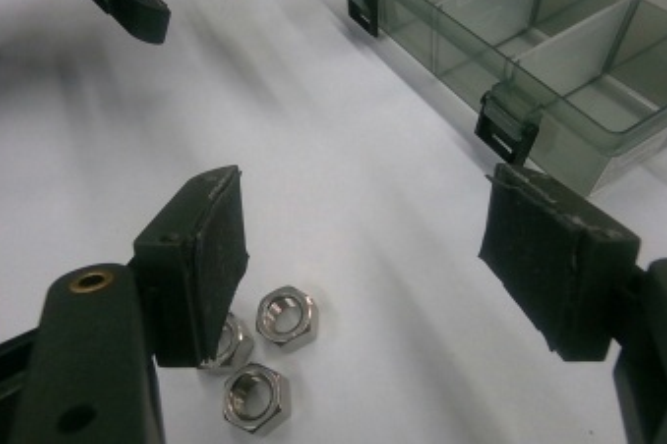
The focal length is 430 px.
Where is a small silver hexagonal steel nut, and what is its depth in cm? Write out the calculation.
Location: (256, 389)
Opposite edges: (226, 397), (290, 402)
Span in pixels = √((290 - 226)² + (402 - 397)²) = 64 px
Physical span ≈ 2.2 cm
Depth = focal length · physical span / span in pixels = 430 · 2.2 / 64 = 14.8 cm
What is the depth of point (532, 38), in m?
0.226
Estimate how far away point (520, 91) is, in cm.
16.3
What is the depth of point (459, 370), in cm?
14.7
